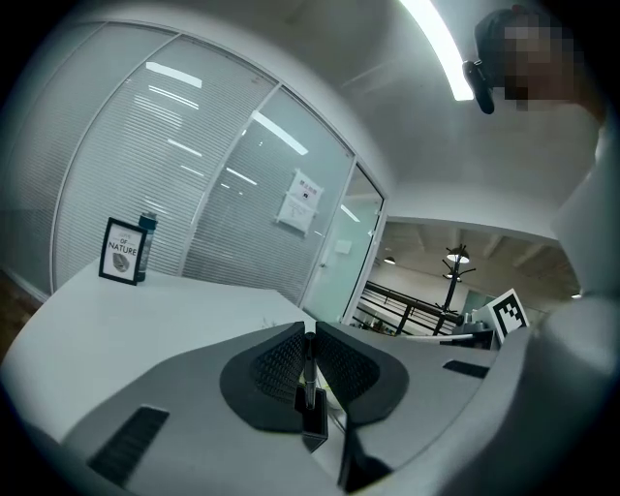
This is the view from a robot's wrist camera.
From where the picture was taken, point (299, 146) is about 1.12 m away.
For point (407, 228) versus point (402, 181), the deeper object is point (407, 228).
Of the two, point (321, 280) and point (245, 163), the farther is point (321, 280).
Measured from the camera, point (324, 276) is 2.38 m away.
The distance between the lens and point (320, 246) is 1.47 m.
